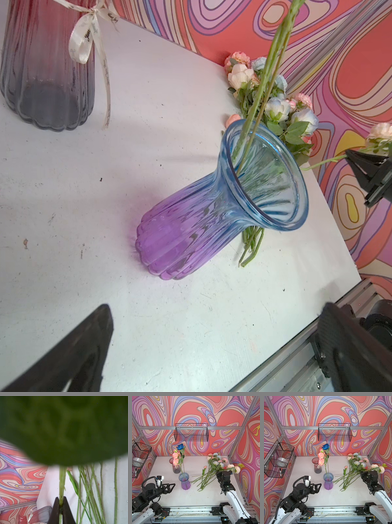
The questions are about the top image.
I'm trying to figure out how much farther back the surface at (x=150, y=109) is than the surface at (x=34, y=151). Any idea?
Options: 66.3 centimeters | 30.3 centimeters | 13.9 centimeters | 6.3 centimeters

13.9 centimeters

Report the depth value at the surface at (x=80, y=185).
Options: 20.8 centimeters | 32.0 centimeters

32.0 centimeters

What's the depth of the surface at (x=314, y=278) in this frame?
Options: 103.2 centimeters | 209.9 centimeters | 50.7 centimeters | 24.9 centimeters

50.7 centimeters

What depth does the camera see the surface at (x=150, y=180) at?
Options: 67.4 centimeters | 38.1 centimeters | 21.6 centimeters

38.1 centimeters

